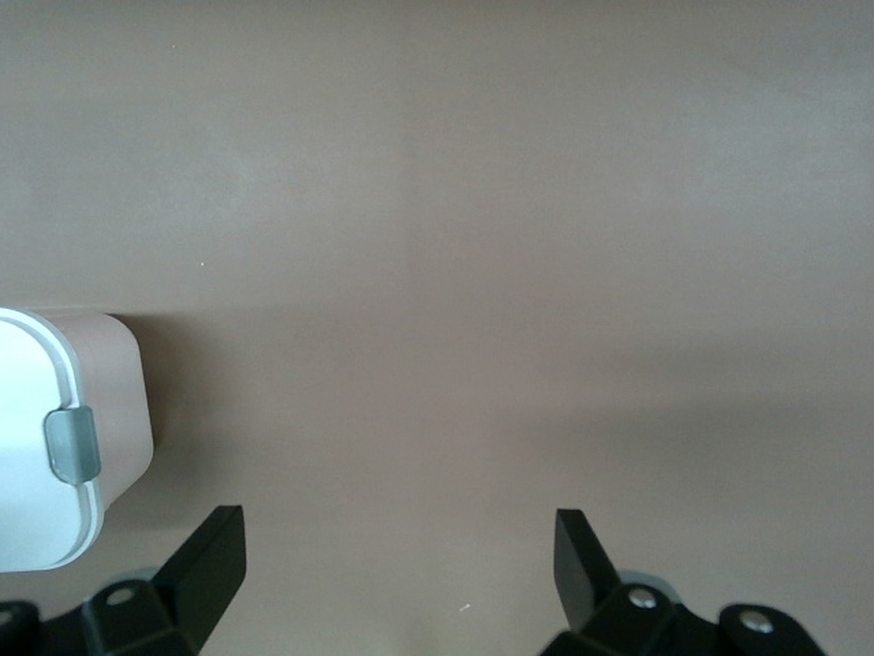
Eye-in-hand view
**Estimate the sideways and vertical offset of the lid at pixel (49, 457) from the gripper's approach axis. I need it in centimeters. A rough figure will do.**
31 centimeters left / 8 centimeters down

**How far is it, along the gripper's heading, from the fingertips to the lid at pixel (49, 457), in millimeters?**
approx. 269 millimeters

